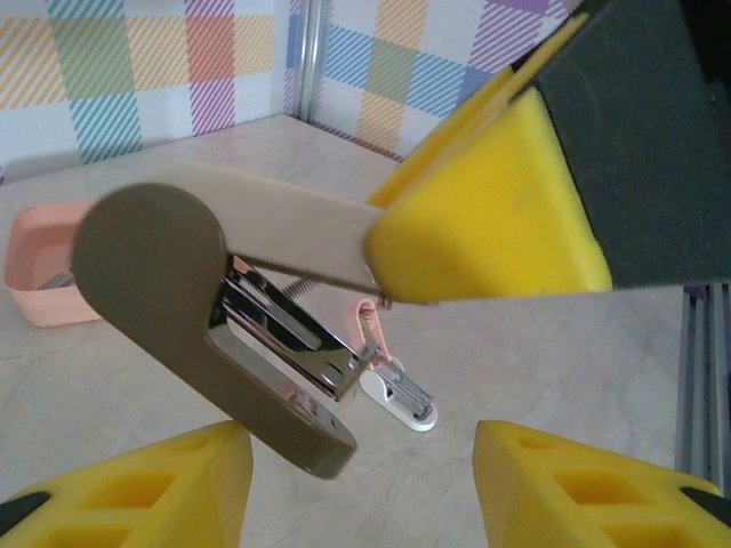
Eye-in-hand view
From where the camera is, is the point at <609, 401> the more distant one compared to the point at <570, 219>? Yes
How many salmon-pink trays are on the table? One
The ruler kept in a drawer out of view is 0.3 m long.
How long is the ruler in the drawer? 0.3 m
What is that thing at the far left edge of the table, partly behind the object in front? It is a shallow salmon-pink plastic tray.
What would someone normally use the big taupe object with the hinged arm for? Fastening sheets of paper together
